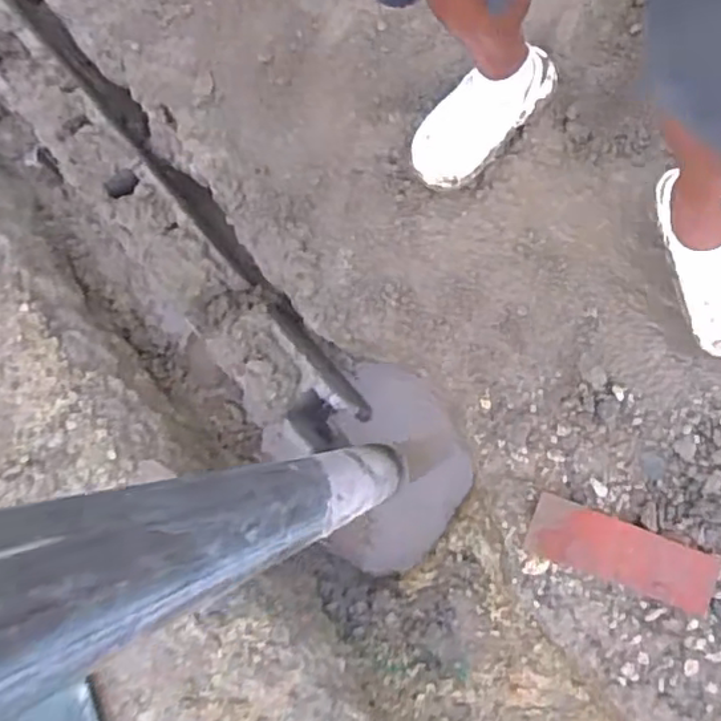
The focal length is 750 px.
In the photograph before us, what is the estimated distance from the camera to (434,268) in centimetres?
109.8

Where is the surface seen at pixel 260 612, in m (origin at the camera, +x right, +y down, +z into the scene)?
(-0.113, 0.332, 1.092)

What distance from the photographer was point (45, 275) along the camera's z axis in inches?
51.25

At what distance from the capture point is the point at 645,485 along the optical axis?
3.159 feet

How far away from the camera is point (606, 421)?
0.996m

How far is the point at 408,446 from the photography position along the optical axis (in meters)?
1.303

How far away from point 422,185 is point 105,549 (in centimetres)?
83.8

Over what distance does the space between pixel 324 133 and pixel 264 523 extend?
74.5 centimetres

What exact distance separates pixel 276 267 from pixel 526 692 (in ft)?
2.350

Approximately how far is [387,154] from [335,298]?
23.4 centimetres

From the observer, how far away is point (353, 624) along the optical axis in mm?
1175

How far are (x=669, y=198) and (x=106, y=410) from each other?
0.843 meters

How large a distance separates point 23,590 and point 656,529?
81.0 centimetres

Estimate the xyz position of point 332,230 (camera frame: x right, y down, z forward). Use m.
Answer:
(-0.028, -0.196, 1.143)

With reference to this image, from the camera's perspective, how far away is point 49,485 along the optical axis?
117.0 centimetres

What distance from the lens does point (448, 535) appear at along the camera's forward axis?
1212mm

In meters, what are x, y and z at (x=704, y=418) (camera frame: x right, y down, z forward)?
(0.477, 0.083, 0.961)

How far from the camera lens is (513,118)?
105.4cm
